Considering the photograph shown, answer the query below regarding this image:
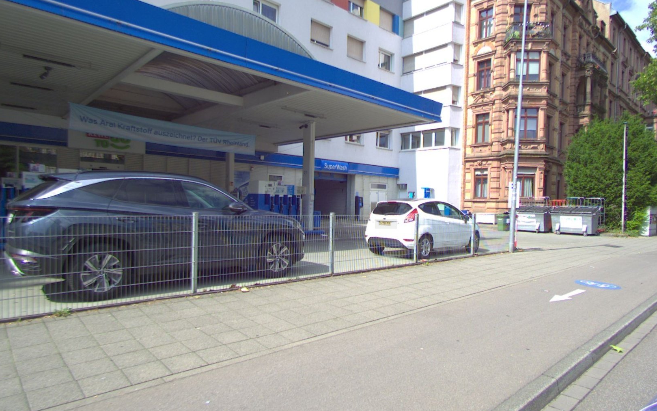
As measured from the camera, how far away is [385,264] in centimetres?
829

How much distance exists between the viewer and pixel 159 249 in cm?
544

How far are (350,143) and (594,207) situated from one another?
14511 mm

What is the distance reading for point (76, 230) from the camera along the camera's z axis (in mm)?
4862

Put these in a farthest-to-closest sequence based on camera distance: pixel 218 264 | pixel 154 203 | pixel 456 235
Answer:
1. pixel 456 235
2. pixel 218 264
3. pixel 154 203

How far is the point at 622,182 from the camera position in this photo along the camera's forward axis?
21.4 metres

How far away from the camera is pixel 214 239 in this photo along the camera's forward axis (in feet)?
19.8

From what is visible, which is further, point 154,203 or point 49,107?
point 49,107

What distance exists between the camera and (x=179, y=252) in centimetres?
564

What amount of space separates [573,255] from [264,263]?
9.51m

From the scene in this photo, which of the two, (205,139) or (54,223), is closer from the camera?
(54,223)

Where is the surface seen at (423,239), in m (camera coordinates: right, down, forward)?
(2.21, 0.74, 9.30)

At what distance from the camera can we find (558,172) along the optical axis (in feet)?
94.3

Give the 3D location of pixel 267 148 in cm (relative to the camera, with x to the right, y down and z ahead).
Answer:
(-335, -300, 2216)

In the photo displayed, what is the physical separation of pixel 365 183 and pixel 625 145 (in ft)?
49.7

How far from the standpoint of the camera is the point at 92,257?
500cm

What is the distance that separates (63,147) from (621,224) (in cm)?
2740

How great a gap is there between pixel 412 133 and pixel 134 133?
2272 cm

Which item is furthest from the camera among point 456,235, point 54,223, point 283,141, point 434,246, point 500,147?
point 500,147

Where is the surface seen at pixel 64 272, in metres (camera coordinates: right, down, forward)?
(-2.88, 0.70, 4.39)

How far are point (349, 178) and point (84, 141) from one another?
16304mm

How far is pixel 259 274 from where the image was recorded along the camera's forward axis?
22.7 feet

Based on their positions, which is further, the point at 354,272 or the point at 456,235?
the point at 456,235
